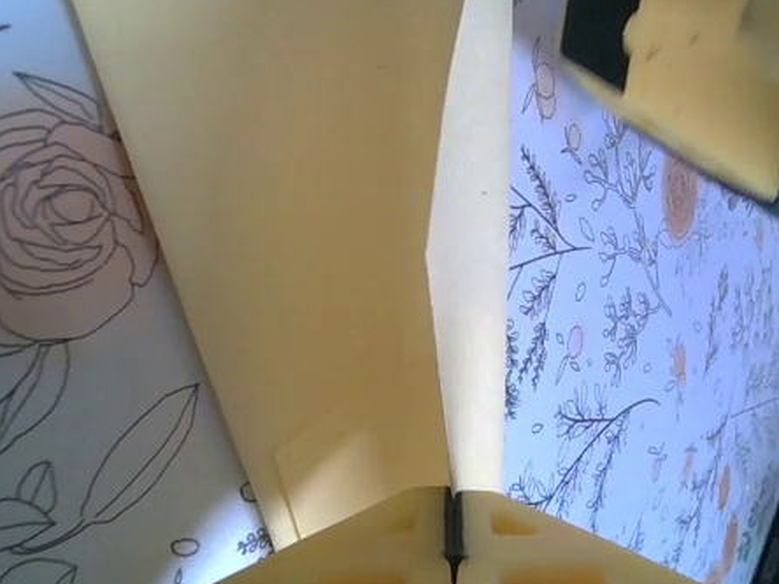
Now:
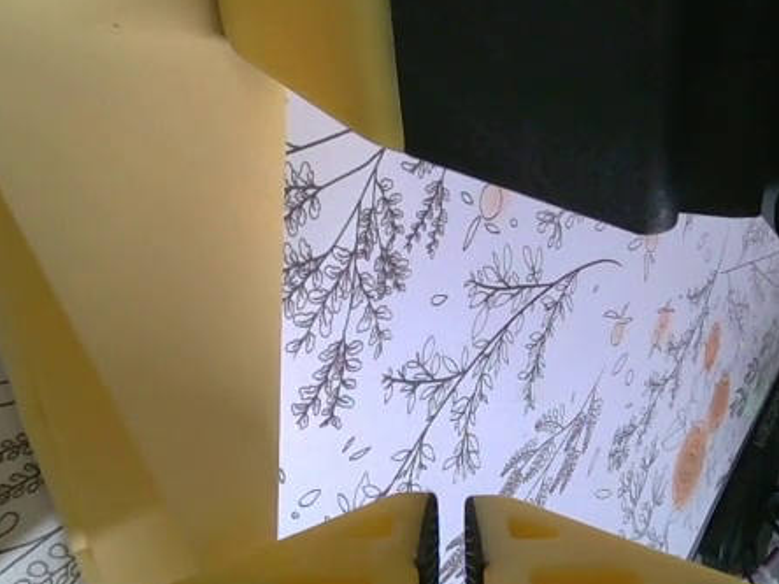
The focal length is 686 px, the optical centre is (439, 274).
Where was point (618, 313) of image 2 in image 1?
[657, 449]
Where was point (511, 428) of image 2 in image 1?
hidden
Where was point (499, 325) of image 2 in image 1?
[575, 455]
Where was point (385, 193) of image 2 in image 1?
[508, 331]
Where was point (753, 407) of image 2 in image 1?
[755, 552]
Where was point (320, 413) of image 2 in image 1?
hidden
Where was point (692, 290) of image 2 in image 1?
[709, 431]
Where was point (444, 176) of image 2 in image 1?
[546, 318]
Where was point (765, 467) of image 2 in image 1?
out of view
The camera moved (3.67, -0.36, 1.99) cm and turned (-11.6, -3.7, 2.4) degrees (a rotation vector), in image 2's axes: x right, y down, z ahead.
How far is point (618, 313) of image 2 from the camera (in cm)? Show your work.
Same point in image 1: (657, 449)
Lens distortion: small
Without the rotation = (657, 449) rotated by (11.6, 3.7, -2.4) degrees = (704, 299)
Disparity in x = 704 - 618 = 86 px
Pixels from centre = 704 - 439 = 265 px
Depth = (focal length * move right - pixels from centre * move ahead) / disparity = (686 * 3.67 - 265 * 1.99) / 86 = (2517.62 - 527.35) / 86 = 1990.27 / 86 = 23.1 cm
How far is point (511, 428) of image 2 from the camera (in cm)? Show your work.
Same point in image 1: hidden, so can't triangulate
Depth: about 18.7 cm
